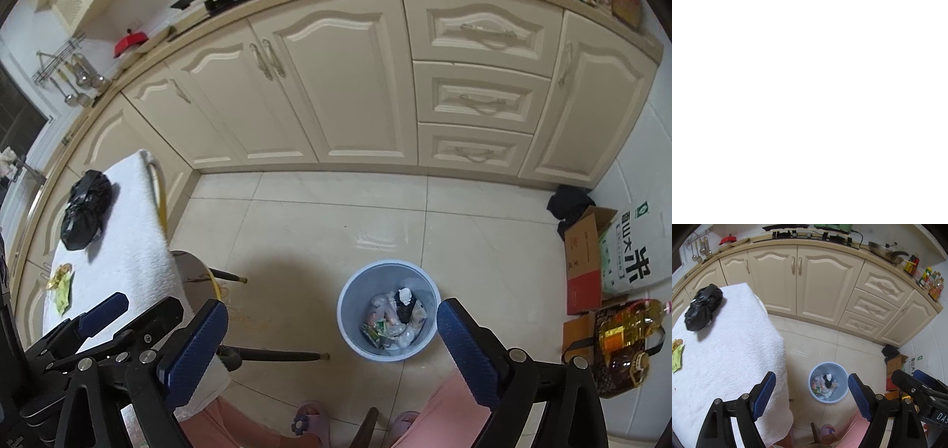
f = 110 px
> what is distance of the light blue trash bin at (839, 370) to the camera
About 25.0 inches.
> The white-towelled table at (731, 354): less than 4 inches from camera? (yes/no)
No
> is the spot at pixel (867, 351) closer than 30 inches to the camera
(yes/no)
No
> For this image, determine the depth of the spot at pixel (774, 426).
I'd estimate 4.7 inches.
